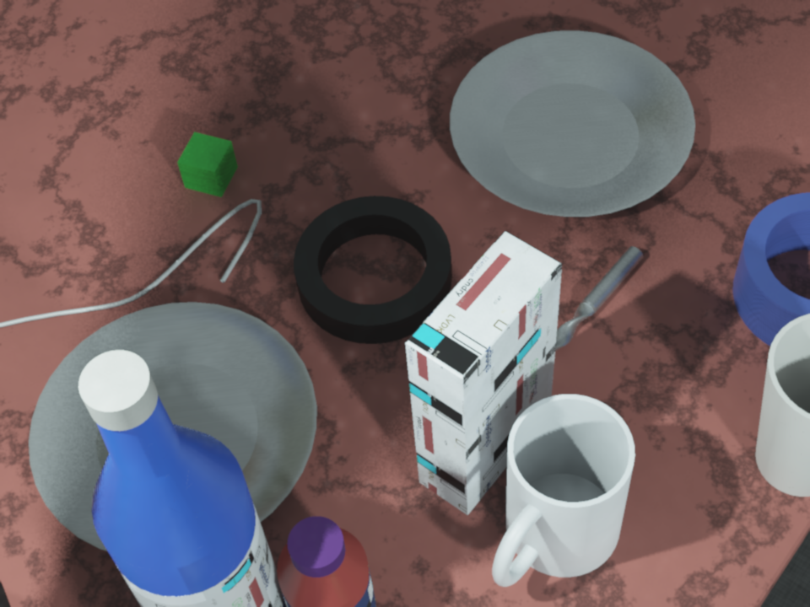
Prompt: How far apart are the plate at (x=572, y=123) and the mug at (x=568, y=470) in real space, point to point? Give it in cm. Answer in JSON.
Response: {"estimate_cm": 29.2}

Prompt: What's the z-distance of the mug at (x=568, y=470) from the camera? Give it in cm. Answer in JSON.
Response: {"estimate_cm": 85.6}

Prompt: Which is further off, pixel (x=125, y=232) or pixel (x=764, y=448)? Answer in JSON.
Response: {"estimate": "pixel (x=125, y=232)"}

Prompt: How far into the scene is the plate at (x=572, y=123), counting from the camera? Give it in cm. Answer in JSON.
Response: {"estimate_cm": 101.8}

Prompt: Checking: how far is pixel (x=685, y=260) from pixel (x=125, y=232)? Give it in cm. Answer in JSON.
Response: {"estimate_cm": 40.5}

